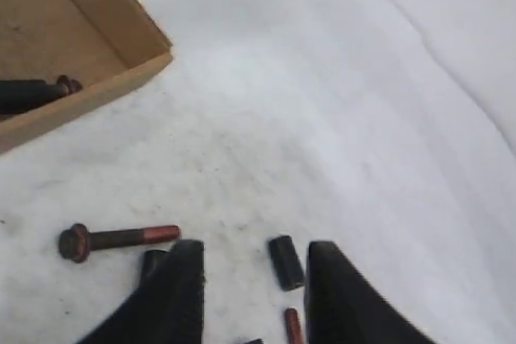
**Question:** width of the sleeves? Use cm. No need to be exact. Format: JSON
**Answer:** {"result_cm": 2}

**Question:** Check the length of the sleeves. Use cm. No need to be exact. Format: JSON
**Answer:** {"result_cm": 4}

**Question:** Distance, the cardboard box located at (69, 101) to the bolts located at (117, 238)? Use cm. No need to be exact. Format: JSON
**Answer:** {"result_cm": 8}

